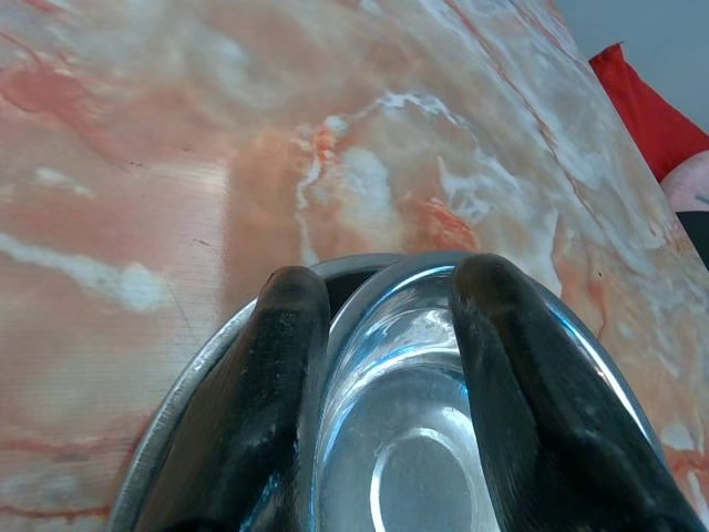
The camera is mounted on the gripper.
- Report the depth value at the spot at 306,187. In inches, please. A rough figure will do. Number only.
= 8
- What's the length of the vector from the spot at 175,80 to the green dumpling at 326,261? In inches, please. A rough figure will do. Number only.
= Not found.
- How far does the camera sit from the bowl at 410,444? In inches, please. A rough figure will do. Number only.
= 6
